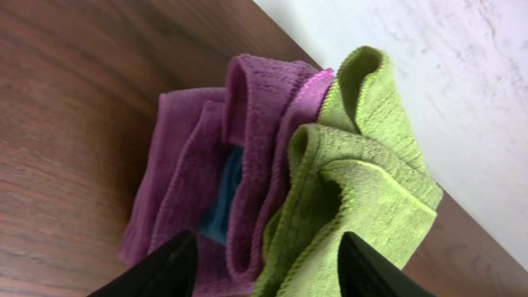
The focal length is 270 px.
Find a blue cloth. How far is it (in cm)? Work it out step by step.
Location: (221, 197)
Edges: (212, 239), (234, 145)
Apparent span = √((234 − 212)² + (239 − 145)²) = 97 px
Real span ≈ 5.6 cm
Depth = focal length × real span / apparent span = 270 × 5.6 / 97 = 15.6 cm
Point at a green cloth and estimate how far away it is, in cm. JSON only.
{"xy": [363, 165], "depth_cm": 12.6}
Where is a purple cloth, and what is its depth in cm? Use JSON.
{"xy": [261, 132], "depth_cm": 13.3}
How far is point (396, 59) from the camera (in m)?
0.32
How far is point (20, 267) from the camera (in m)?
0.15
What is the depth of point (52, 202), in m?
0.16
